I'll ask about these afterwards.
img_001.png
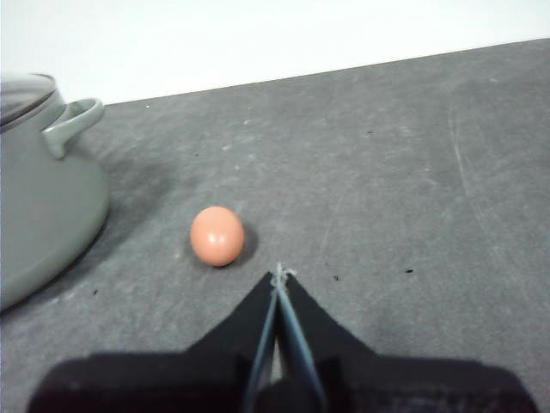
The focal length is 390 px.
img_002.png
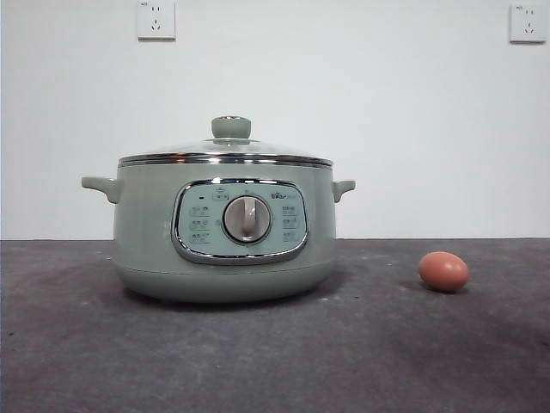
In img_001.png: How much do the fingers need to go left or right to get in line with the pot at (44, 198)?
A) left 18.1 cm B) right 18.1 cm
A
